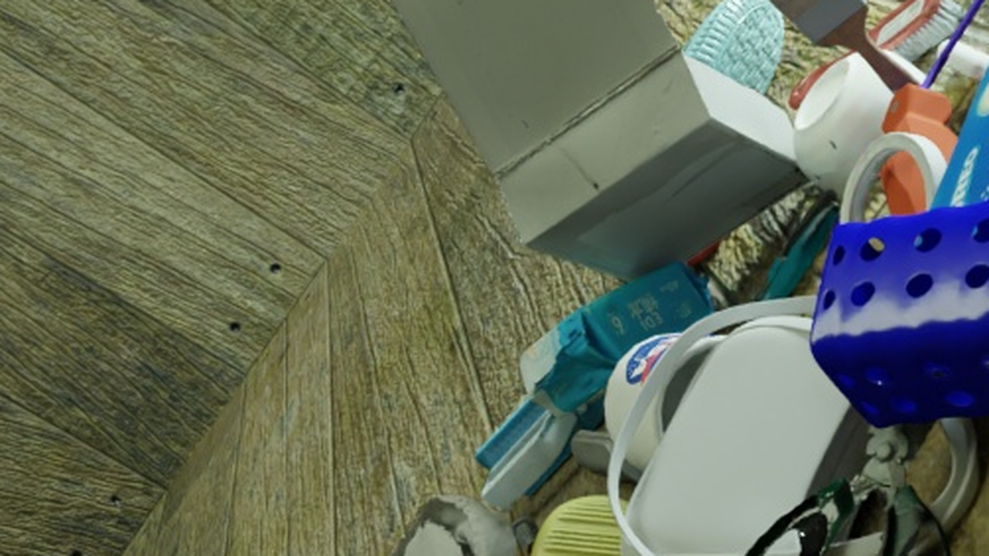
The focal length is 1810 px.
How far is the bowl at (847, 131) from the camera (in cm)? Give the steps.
Endpoints: (872, 67), (800, 169)
Physical size ≈ 8.5 cm
Size in the image = √((872 − 800)² + (169 − 67)²) = 125 px
Depth = focal length × physical size / size in the image = 1810 × 8.5 / 125 = 123.1 cm
